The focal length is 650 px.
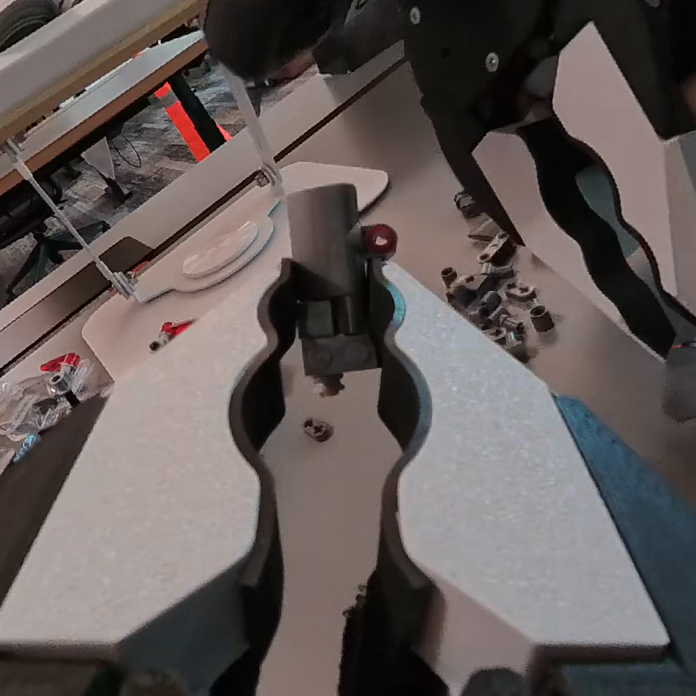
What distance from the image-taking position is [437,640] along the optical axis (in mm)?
71

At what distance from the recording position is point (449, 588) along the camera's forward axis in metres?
0.068

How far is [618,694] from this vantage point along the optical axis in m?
0.060

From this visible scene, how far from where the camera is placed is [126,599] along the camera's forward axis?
0.067 meters

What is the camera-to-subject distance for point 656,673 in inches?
2.45

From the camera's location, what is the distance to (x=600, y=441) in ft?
0.287

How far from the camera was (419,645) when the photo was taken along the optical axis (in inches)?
2.93
